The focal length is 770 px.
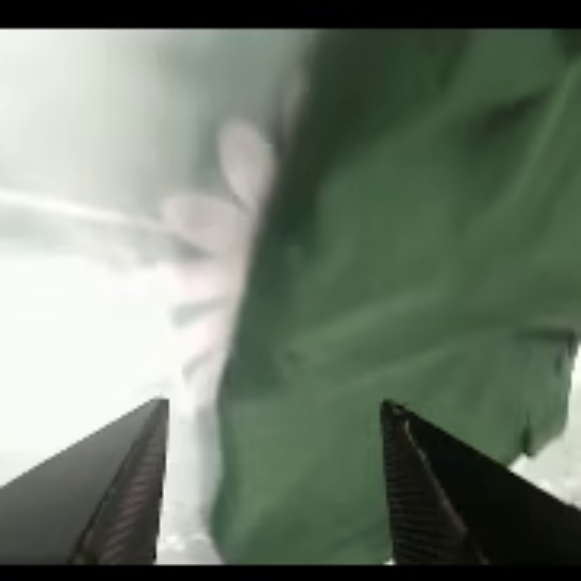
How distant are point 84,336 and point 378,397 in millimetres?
128

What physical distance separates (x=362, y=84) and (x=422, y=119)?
0.028 metres

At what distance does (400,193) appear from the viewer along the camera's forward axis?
229 mm

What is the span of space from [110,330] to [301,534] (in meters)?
0.156

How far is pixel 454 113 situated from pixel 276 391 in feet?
0.335

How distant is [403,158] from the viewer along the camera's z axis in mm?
222

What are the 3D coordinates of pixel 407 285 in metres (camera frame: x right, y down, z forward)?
(0.039, -0.002, 0.256)

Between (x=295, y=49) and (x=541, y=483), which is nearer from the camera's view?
(x=295, y=49)

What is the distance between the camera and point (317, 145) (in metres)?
0.201

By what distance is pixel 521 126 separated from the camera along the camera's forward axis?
0.244 meters

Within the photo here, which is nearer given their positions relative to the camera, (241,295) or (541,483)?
(241,295)

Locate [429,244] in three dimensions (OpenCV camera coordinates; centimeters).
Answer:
(4.5, -1.5, 25.1)

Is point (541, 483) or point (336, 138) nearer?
point (336, 138)

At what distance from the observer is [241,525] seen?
283 mm

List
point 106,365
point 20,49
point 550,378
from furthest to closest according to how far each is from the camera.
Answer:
point 550,378 → point 106,365 → point 20,49

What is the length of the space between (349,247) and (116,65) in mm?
95

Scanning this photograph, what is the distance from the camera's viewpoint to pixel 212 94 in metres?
0.176

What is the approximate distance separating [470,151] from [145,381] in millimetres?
120

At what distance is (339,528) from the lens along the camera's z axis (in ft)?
1.079

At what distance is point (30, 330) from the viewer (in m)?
0.183

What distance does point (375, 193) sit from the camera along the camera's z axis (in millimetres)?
223

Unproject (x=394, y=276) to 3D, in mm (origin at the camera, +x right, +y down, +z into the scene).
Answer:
(34, -5, 249)

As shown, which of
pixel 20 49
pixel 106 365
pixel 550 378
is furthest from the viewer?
pixel 550 378
